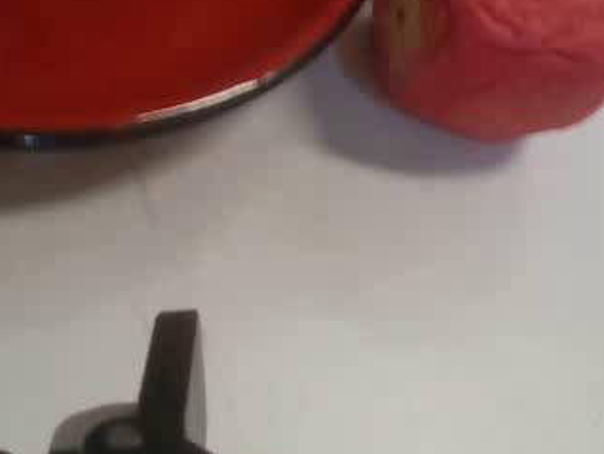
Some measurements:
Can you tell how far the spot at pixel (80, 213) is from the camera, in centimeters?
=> 30.2 cm
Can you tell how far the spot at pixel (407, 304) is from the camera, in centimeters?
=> 33.1 cm
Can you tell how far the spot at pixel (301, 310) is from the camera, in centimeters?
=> 31.7 cm
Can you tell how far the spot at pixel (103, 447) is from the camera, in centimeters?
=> 12.6 cm
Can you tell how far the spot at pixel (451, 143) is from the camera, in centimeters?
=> 35.7 cm
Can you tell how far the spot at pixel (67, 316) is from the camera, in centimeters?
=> 29.2 cm
